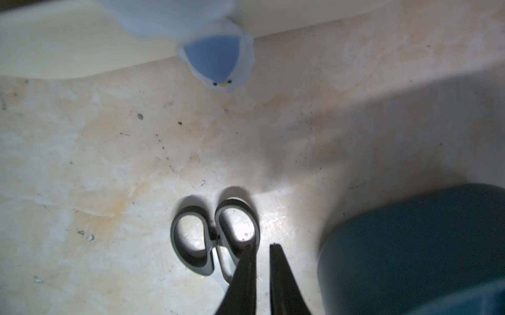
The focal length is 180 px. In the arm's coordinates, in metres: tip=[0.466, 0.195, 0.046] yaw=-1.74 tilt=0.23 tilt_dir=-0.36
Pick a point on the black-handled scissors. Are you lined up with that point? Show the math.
Black-handled scissors: pixel (220, 236)
Going straight down, the gripper lands at: (257, 222)
Error right in the image ≈ -0.026 m
Error up in the image ≈ -0.012 m
Image right, in the arm's axes = (cos(yaw), sin(yaw)) = (cos(-1.74), sin(-1.74)) = (-0.168, -0.986)
Image up, in the arm's axes = (-sin(yaw), cos(yaw)) = (0.986, -0.168)
Move = error right × image right + error up × image up = -0.026 × (-0.168, -0.986) + (-0.012) × (0.986, -0.168) = (-0.007, 0.028) m
Goal = tip + move = (0.466, 0.195) + (-0.007, 0.028) = (0.459, 0.223) m
Distance to move = √((-0.007)² + 0.028²) = 0.029 m
Lined up (within 0.02 m)? 0.029 ≥ 0.02, so no
